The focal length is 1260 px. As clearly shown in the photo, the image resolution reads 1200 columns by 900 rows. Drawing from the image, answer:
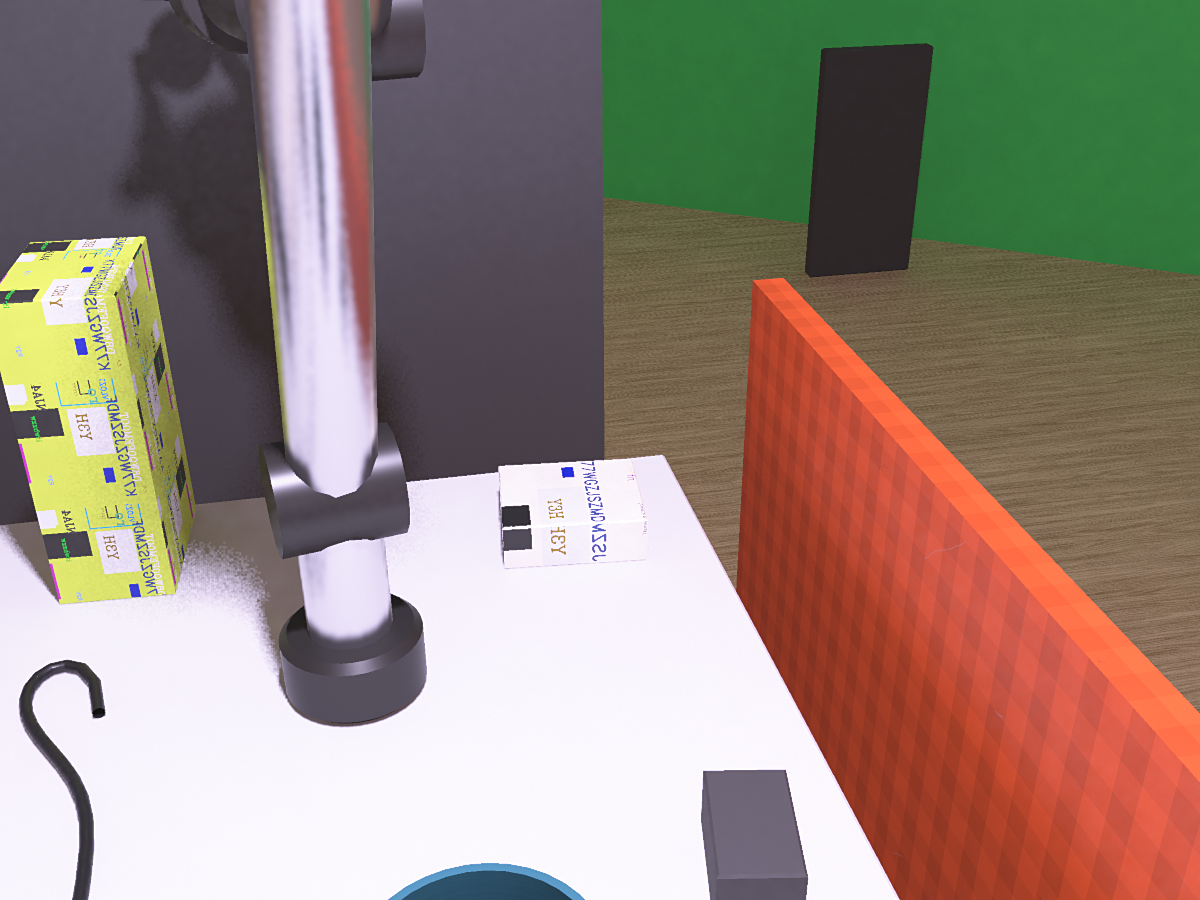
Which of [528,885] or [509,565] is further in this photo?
[509,565]

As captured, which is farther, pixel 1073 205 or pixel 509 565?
pixel 1073 205

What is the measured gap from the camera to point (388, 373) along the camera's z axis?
1013 millimetres

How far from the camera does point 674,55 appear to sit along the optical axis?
11.665 feet

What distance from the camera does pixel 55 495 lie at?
64.4 cm

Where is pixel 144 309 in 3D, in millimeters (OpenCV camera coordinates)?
(-239, -74, 661)

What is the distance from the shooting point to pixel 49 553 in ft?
2.161

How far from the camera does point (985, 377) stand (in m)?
2.685

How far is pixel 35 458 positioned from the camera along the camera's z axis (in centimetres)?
63.3

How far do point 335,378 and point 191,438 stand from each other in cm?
56.0

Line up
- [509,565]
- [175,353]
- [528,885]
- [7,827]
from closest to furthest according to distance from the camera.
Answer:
[528,885], [7,827], [509,565], [175,353]

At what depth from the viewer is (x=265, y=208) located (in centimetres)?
44.4

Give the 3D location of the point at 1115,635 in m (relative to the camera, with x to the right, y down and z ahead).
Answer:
(0.189, 0.068, 0.461)

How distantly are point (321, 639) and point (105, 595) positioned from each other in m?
0.167

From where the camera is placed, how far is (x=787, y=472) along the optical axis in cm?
75.8

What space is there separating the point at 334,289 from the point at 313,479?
0.102 m

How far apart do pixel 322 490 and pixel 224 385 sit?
0.493 meters
